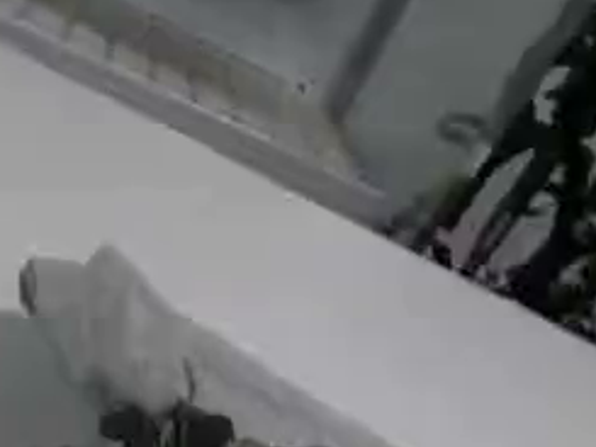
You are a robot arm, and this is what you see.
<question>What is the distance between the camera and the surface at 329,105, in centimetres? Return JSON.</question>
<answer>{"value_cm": 130.6}</answer>
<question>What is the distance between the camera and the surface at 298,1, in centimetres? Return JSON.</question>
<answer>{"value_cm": 128.1}</answer>
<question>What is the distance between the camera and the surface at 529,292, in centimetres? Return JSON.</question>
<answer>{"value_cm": 113.6}</answer>
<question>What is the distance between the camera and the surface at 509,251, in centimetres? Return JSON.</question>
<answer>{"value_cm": 118.2}</answer>
